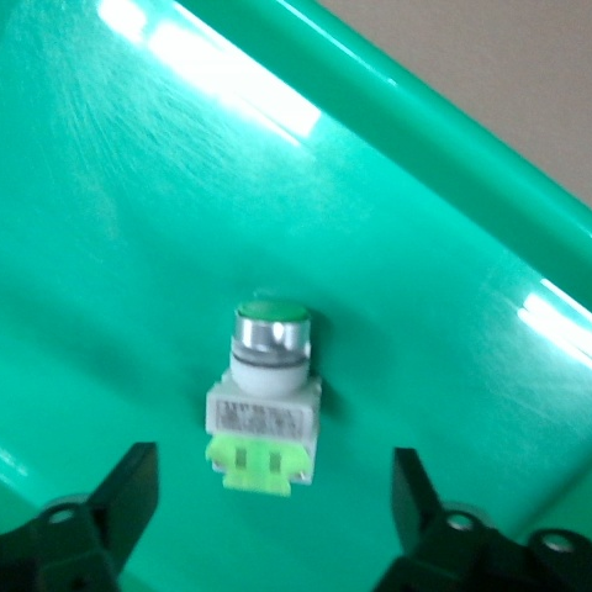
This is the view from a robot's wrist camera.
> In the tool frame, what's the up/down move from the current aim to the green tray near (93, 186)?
Up 0.103 m
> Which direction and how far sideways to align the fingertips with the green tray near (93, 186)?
Left 0.068 m
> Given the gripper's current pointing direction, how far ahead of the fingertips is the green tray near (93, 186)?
0.020 m
